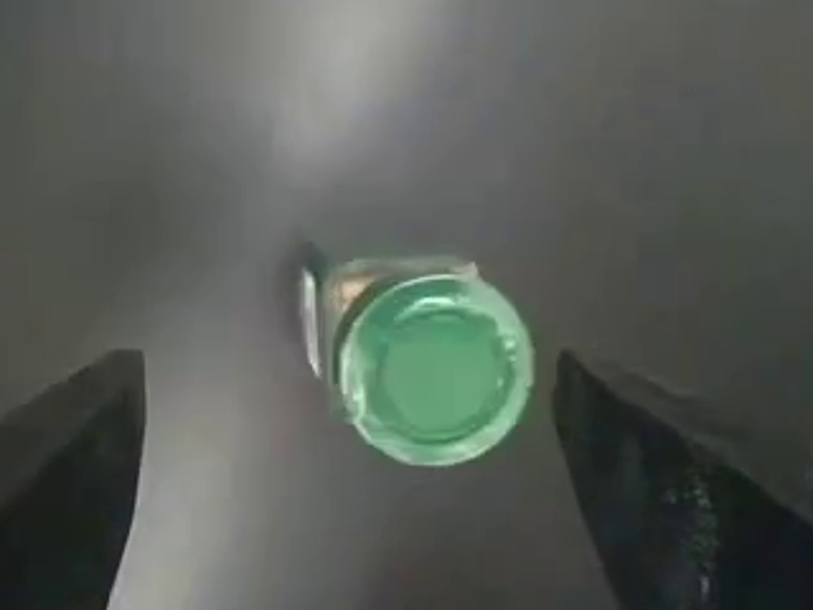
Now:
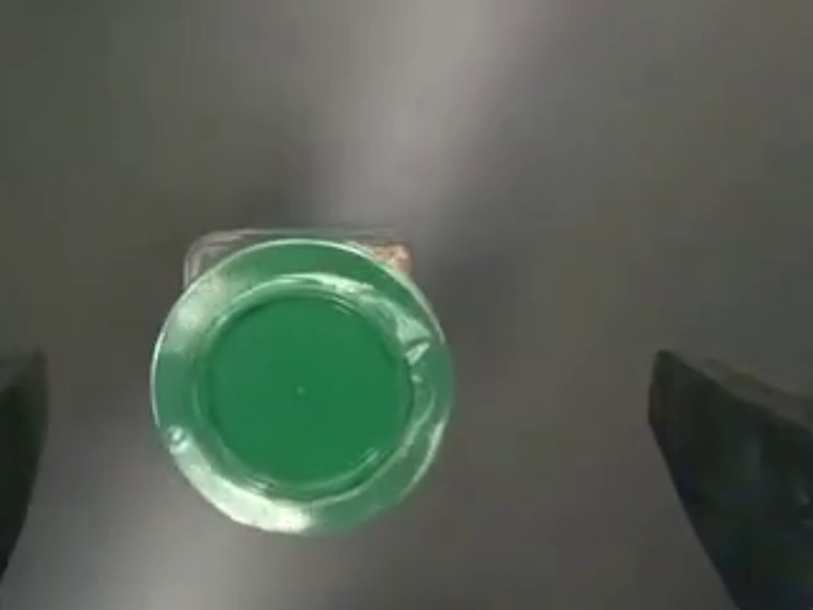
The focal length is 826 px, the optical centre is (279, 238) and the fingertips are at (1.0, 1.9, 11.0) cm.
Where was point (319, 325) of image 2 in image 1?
[449, 334]
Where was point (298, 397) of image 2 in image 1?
[437, 383]
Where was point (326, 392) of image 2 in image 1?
[454, 378]
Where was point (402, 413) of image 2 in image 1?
[499, 390]
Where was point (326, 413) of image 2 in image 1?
[454, 392]
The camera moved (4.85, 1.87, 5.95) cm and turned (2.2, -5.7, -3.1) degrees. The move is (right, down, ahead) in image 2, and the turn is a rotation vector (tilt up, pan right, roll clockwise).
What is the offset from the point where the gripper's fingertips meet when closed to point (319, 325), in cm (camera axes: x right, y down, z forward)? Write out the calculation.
In image 1: (449, 334)
Lens distortion: small
With the camera's turn undone = (449, 334) rotated by (-2.2, 5.7, 3.1) degrees = (531, 381)
Disparity in x = 531 - 319 = 212 px
Pixels from centre = 531 - 279 = 252 px
Depth = (focal length · move right - pixels from centre · move ahead) / disparity = (826 · 4.85 - 252 · 5.95) / 212 = (4006.1 - 1499.4) / 212 = 2506.7 / 212 = 11.8 cm
Right of the camera = (x - centre x) · depth / focal length = (319 - 279) · 11.8 / 826 = 0.6 cm
Down from the camera = (y - centre y) · depth / focal length = (325 - 238) · 11.8 / 826 = 1.2 cm
Offset = (right, down, depth) - fingertips = (0.6, 1.2, 11.8) - (1.0, 1.9, 11.0) = (-0.4, -0.7, 0.8) cm
Is that point where the fingertips would close? maybe
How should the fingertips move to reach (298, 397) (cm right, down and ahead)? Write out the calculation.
In image 1: (437, 383)
Lens distortion: small
With the camera's turn undone = (437, 383) rotated by (-2.2, 5.7, 3.1) degrees = (516, 431)
Disparity in x = 516 - 298 = 218 px
Pixels from centre = 516 - 279 = 237 px
Depth = (focal length · move right - pixels from centre · move ahead) / disparity = (826 · 4.85 - 237 · 5.95) / 218 = (4006.1 - 1410.15) / 218 = 2595.95 / 218 = 11.9 cm
Right of the camera = (x - centre x) · depth / focal length = (298 - 279) · 11.9 / 826 = 0.3 cm
Down from the camera = (y - centre y) · depth / focal length = (397 - 238) · 11.9 / 826 = 2.3 cm
Offset = (right, down, depth) - fingertips = (0.3, 2.3, 11.9) - (1.0, 1.9, 11.0) = (-0.7, 0.4, 0.9) cm
Is that point where the fingertips would close? maybe
